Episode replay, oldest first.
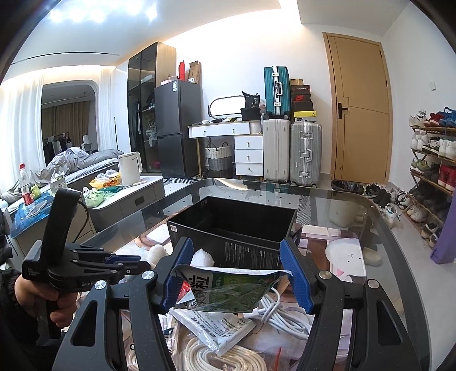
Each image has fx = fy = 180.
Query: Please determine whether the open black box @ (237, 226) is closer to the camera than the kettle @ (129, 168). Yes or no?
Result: Yes.
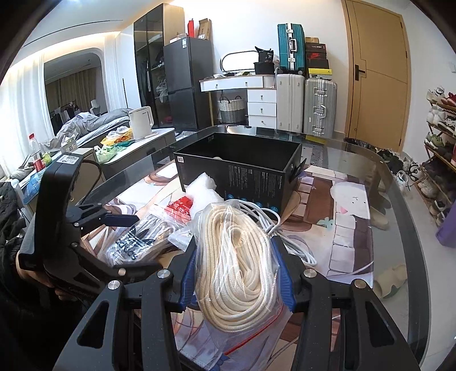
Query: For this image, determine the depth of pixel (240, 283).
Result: Approximately 9.3 centimeters.
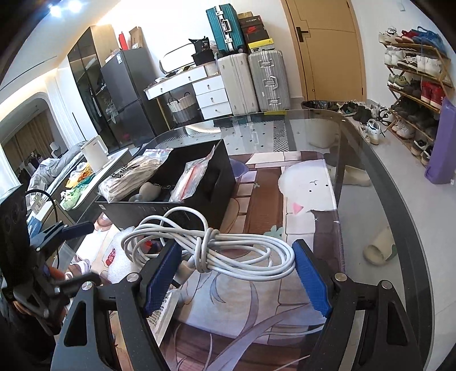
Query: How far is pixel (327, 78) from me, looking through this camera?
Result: Approximately 161.6 centimeters.
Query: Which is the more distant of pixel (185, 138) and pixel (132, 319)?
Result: Pixel (185, 138).
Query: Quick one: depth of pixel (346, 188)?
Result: Approximately 21.0 centimeters.
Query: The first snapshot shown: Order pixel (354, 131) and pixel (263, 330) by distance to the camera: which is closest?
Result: Pixel (263, 330).
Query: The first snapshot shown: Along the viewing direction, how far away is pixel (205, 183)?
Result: Approximately 75.6 centimeters.
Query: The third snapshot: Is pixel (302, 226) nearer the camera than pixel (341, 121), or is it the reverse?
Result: Pixel (302, 226).
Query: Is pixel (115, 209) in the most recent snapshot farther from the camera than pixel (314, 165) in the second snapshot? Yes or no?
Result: No.
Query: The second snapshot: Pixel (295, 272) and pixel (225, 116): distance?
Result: Approximately 231.2 centimeters.
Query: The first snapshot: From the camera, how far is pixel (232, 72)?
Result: Approximately 208.4 centimeters.
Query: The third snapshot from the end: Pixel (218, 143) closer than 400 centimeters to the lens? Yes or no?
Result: Yes.
